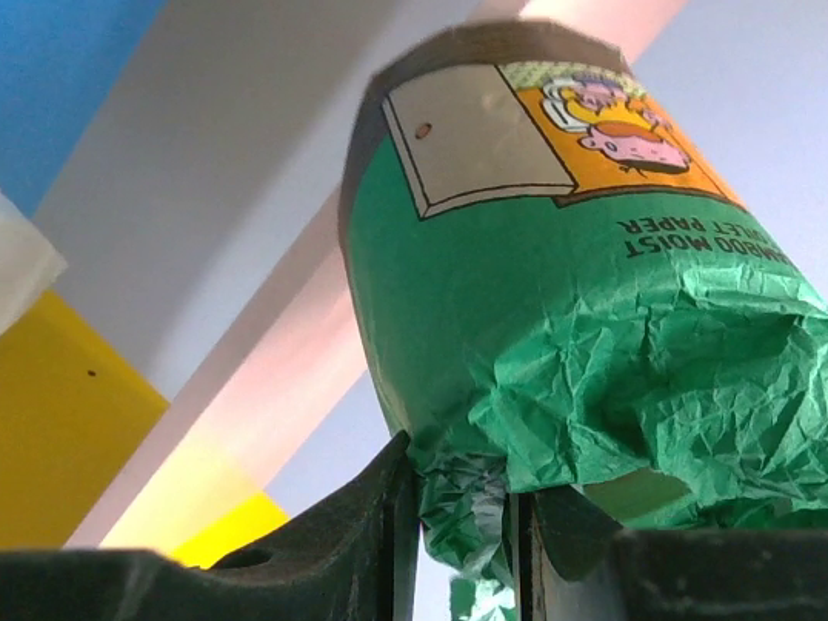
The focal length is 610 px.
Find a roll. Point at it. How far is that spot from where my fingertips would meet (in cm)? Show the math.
Where the fingertips would meet: pixel (480, 434), depth ≈ 14.9 cm
Roll: pixel (605, 295), depth ≈ 10.2 cm
Forward = object depth - fingertip depth = 10.2 - 14.9 = -4.7 cm
Right of the fingertips ≈ 2.2 cm
Down from the fingertips ≈ -2.9 cm
Total distance = sqrt(forward^2 + right^2 + down^2) = sqrt((-4.7)^2 + 2.2^2 + (-2.9)^2) = 5.9 cm
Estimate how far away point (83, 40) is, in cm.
37.8
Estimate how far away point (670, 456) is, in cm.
10.8
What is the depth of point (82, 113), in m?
0.42
